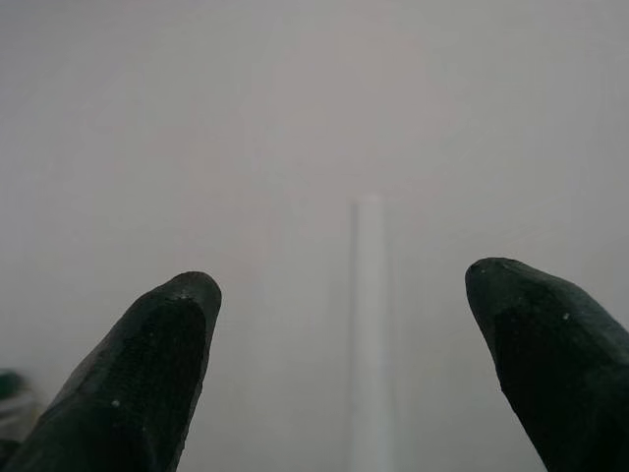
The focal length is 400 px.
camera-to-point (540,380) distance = 6.9 centimetres.
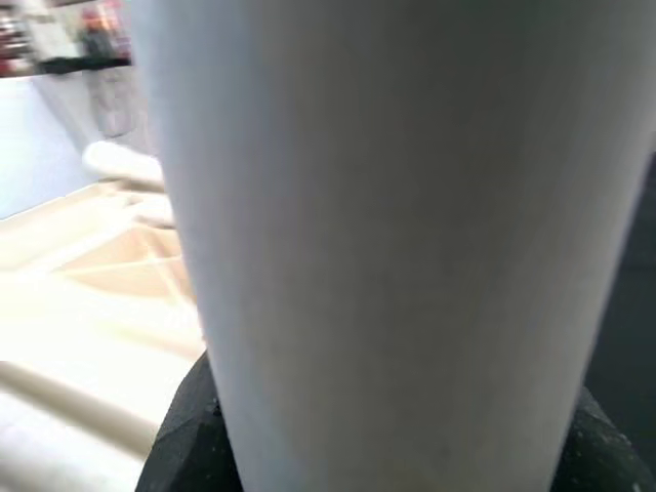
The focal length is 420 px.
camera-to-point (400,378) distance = 5.1 centimetres.
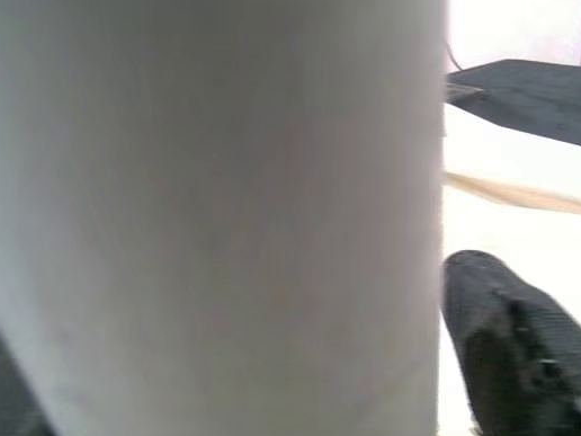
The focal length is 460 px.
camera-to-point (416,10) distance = 5.0 centimetres.
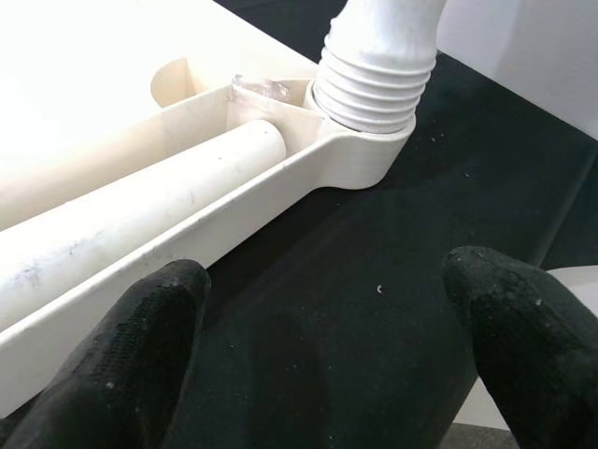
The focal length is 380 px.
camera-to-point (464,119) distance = 28.5 centimetres.
